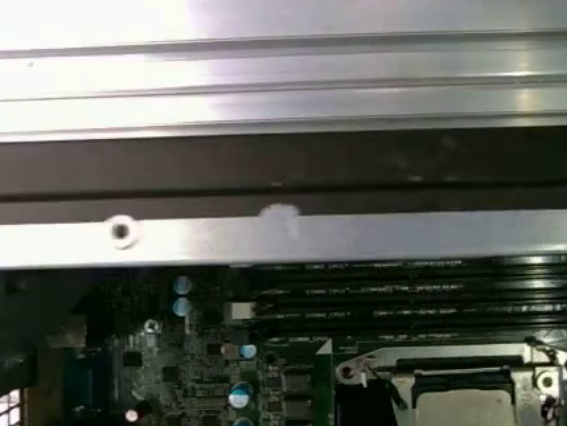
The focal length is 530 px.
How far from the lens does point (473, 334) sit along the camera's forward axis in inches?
8.41

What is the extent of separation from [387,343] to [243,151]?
0.164 meters

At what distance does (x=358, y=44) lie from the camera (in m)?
0.253

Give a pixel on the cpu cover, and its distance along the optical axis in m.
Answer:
[440, 360], 0.214 m

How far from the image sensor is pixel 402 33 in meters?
0.251

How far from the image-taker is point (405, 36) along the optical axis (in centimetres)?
25.1

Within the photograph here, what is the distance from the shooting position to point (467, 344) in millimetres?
214

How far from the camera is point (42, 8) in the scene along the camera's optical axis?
0.864 feet

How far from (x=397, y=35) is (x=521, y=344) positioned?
154 mm

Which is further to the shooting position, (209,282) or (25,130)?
(25,130)

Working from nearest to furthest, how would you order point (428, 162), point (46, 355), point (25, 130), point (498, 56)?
1. point (428, 162)
2. point (46, 355)
3. point (498, 56)
4. point (25, 130)

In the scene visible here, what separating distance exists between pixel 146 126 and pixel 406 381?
0.170m

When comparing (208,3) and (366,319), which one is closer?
(366,319)

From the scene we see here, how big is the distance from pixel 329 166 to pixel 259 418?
0.176m

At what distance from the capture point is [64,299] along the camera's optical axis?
0.175 meters

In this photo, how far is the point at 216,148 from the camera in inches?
2.98

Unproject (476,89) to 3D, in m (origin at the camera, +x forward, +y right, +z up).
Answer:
(0.251, 0.096, 0.061)

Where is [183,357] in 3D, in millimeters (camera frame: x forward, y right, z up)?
(227, -42, -61)
